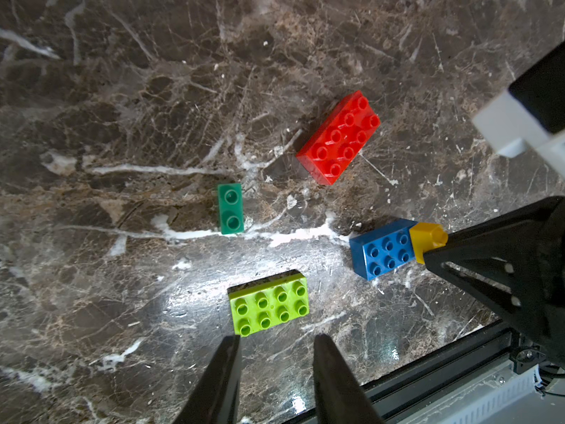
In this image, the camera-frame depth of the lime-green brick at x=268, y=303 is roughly 7.2 in.
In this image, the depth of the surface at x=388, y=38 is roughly 8.1 in.
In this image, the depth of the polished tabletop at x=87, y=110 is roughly 5.4 in.
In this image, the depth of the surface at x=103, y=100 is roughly 5.5 in.
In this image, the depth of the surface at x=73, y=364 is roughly 6.0 in.
